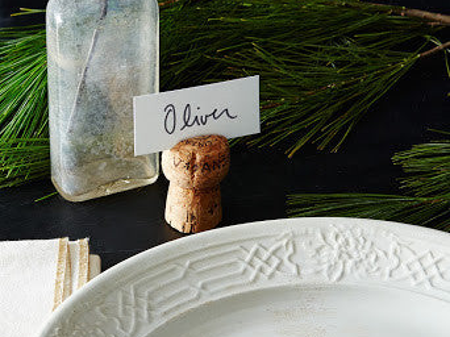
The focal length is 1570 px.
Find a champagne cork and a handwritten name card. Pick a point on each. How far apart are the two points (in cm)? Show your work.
Champagne cork: pixel (195, 182), depth: about 81.3 cm
Handwritten name card: pixel (195, 113), depth: about 81.3 cm
Gap in the image plane: about 3.5 cm
Depth gap = 81.3 - 81.3 = 0.0 cm
Straight-line distance = sqrt(gap in the image plane^2 + depth gap^2) = sqrt(3.5^2 + 0.0^2) = 3.5 cm
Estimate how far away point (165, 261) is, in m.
0.759
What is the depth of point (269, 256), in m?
0.773
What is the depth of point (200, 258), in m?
0.766
